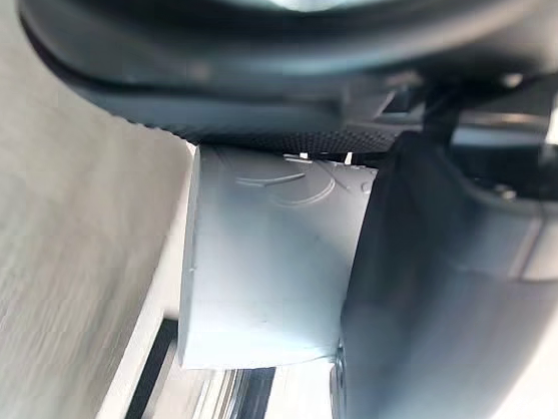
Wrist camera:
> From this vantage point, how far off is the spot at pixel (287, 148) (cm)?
It's roughly 8.4 centimetres from the lens.
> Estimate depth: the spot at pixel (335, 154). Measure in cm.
The spot at pixel (335, 154) sits about 9.3 centimetres away.
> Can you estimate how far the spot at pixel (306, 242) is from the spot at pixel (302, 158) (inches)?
Roughly 1.1 inches in a straight line.
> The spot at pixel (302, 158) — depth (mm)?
Around 91 millimetres.
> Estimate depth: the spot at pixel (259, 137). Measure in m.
Somewhere near 0.073 metres.
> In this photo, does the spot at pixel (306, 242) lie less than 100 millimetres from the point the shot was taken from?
yes
